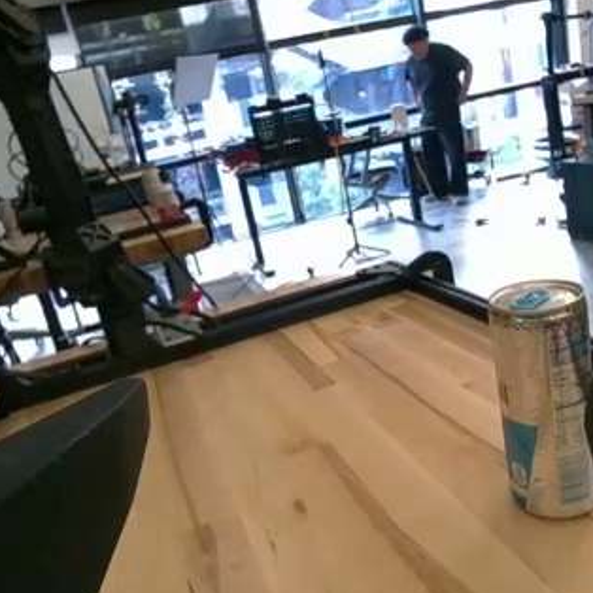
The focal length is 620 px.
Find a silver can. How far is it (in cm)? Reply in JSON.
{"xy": [539, 308], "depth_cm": 32.5}
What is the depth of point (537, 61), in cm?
453.0
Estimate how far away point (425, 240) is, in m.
3.95
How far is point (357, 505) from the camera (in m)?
0.42
